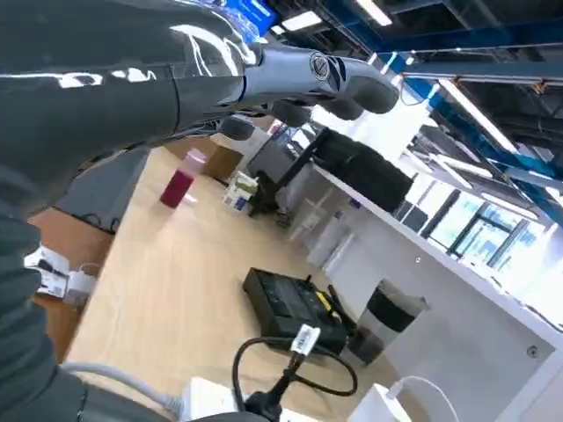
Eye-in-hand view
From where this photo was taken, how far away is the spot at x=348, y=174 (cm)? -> 96.7 cm
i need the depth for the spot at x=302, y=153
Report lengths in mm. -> 1133 mm
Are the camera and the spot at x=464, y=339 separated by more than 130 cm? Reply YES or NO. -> NO
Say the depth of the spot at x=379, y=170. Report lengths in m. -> 0.965 m
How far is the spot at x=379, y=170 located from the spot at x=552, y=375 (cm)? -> 66.0 cm
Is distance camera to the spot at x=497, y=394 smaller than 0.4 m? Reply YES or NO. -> NO
